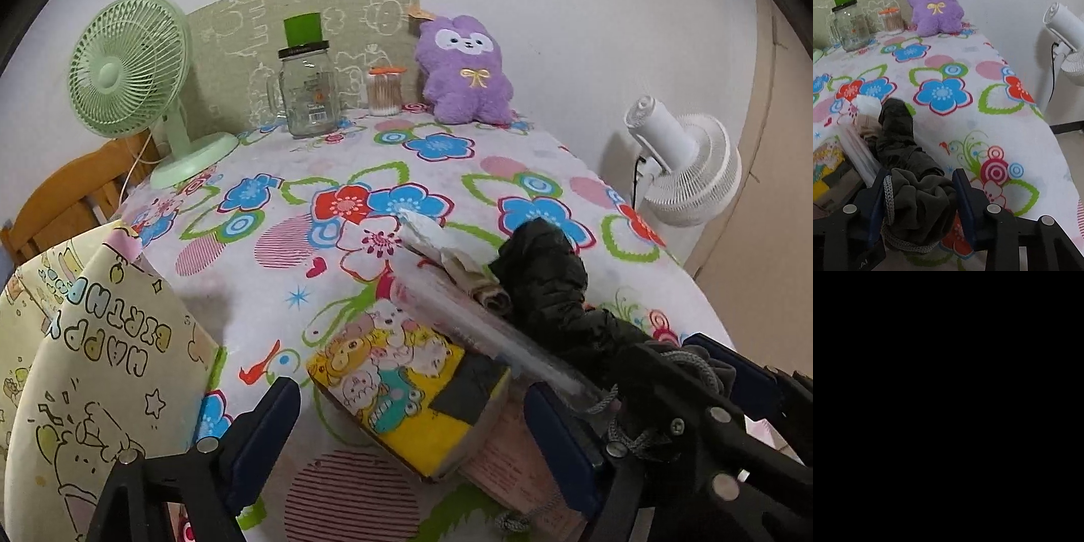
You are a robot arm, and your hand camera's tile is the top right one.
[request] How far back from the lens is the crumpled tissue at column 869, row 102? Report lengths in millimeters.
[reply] 228 mm
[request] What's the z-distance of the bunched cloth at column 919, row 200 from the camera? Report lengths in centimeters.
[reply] 9.2 cm
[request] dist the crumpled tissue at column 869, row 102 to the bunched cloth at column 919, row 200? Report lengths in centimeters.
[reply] 18.1 cm
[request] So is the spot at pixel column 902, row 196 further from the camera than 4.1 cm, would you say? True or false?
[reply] True
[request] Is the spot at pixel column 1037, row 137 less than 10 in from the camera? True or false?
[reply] True
